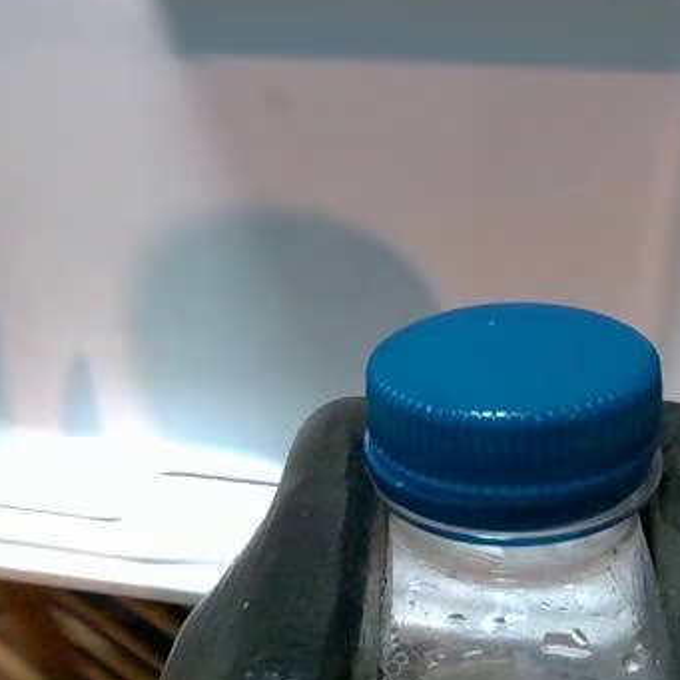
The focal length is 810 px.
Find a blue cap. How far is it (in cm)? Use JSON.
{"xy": [513, 415], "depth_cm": 6.7}
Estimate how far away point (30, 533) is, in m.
0.293
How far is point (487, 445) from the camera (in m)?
0.068
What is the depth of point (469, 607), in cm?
7.7
